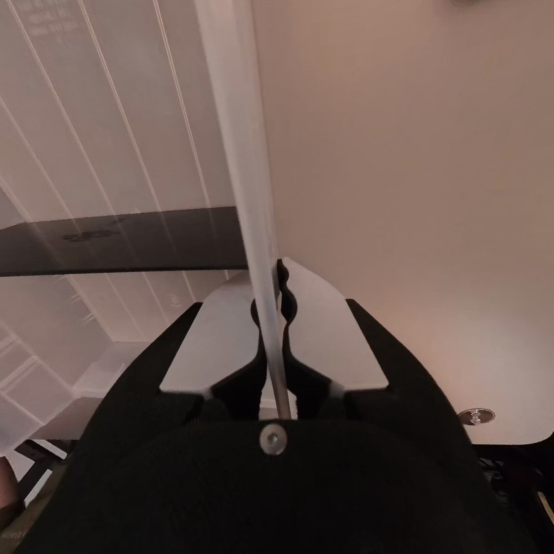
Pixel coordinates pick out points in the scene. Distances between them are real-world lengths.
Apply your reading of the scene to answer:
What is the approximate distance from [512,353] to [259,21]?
0.285m

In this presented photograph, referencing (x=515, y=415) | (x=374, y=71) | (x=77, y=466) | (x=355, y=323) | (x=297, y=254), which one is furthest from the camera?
(x=515, y=415)

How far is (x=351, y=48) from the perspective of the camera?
10.5 cm

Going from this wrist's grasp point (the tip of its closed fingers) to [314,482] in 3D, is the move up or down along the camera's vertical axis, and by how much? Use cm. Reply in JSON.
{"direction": "down", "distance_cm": 4.6}

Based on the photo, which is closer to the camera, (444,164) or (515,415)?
(444,164)

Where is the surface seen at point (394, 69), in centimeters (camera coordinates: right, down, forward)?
(5.4, -9.6, 10.7)

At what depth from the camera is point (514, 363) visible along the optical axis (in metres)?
0.199

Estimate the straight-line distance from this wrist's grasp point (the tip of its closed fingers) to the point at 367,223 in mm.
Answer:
65

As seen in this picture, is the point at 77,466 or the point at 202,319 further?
the point at 202,319

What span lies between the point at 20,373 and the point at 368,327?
0.243 metres

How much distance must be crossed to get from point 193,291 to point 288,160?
0.412 ft

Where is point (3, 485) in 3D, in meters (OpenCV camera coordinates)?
(-0.500, 0.381, 0.426)

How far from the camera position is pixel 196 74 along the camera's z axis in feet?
0.372

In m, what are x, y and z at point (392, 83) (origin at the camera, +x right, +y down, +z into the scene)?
(0.055, -0.091, 0.110)

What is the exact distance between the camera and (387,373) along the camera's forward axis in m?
0.068

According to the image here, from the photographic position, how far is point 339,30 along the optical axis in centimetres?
10.2

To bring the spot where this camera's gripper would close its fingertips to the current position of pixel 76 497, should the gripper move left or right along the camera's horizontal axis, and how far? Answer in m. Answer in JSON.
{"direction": "left", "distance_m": 0.038}

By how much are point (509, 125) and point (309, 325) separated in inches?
5.52

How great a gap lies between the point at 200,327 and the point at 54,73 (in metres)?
0.156

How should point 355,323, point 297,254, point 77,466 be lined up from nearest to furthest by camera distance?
point 77,466 < point 355,323 < point 297,254

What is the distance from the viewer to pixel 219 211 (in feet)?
0.471

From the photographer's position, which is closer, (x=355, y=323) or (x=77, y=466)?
(x=77, y=466)

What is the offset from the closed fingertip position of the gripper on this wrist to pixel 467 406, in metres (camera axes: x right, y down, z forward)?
(0.197, 0.140, 0.094)

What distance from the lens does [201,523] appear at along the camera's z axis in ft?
0.130

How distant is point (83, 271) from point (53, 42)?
116 mm

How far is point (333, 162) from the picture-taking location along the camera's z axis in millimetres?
131

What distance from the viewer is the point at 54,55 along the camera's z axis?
116 millimetres
